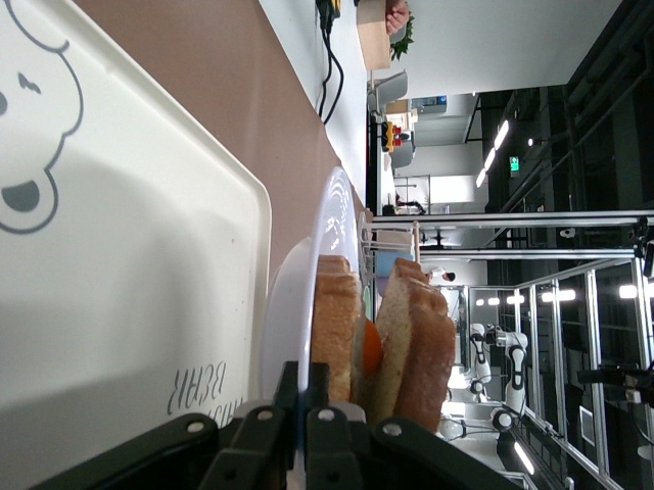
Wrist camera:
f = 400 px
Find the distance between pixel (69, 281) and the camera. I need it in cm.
Looks like 19.8 centimeters.

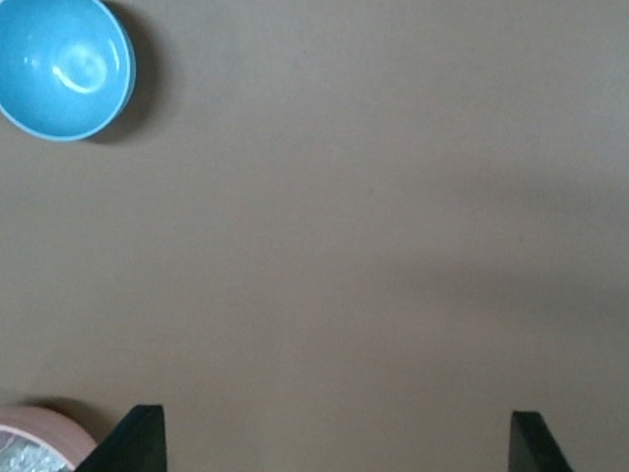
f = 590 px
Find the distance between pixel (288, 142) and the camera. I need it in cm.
Looks like 57.4 centimeters.

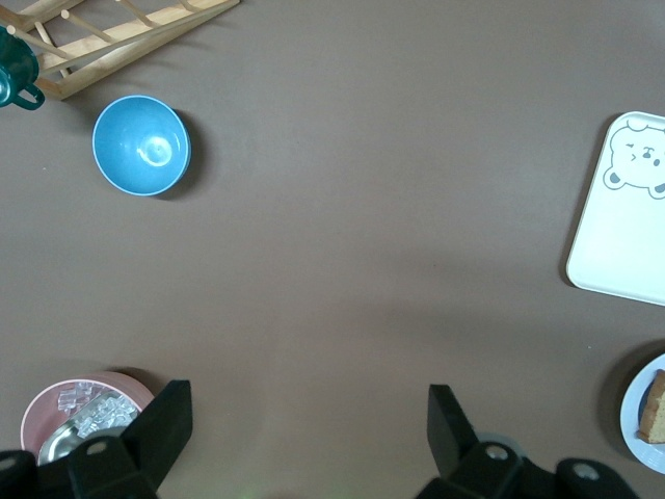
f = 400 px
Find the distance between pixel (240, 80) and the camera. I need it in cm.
Looks like 58.5 centimeters.

